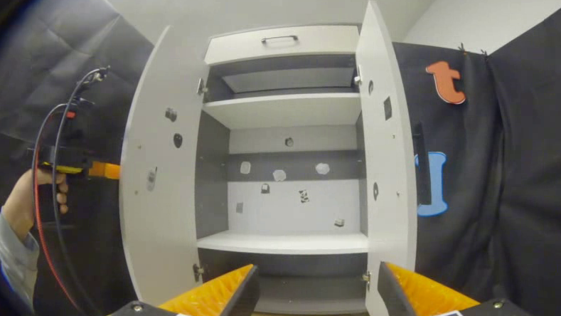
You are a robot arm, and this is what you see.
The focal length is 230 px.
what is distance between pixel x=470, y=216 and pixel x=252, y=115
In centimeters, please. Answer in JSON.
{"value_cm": 107.4}
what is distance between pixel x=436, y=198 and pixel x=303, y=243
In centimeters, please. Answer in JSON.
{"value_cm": 64.7}
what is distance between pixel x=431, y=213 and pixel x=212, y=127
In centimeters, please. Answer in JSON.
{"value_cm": 98.8}
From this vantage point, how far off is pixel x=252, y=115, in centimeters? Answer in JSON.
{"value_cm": 81.2}
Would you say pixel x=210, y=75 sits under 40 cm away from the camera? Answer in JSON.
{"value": false}
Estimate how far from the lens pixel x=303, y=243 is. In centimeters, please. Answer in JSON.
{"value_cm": 63.6}
